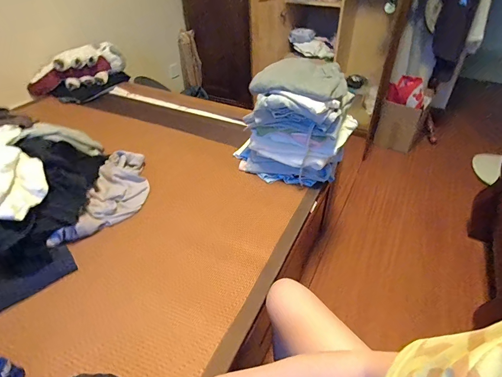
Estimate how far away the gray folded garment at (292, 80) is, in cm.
88.8
